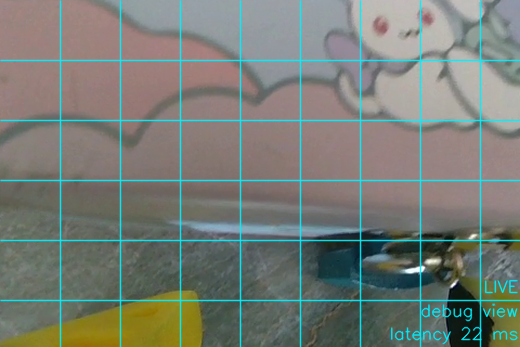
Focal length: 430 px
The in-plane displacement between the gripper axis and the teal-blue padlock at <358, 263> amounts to 8 mm to the right and 4 mm up.
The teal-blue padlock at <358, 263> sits 98 mm from the camera.
